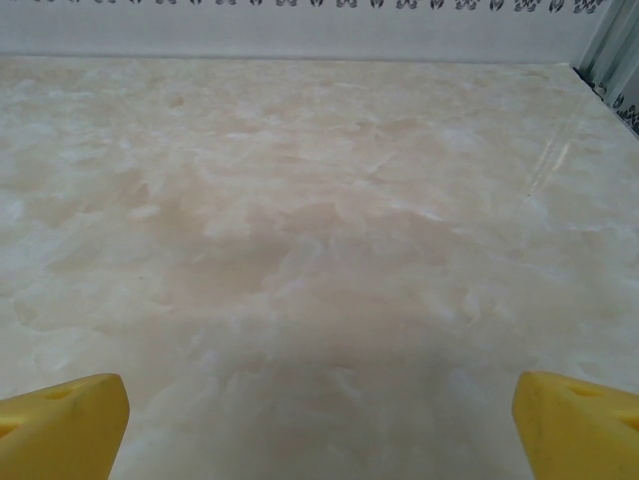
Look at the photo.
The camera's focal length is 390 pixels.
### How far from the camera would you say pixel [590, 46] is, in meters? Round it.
0.42

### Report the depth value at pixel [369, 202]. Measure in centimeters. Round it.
25

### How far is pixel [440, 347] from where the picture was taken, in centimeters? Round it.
19

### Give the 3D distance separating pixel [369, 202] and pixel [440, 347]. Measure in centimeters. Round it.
10

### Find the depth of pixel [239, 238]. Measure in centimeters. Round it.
23

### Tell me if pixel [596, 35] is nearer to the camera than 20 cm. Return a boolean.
false

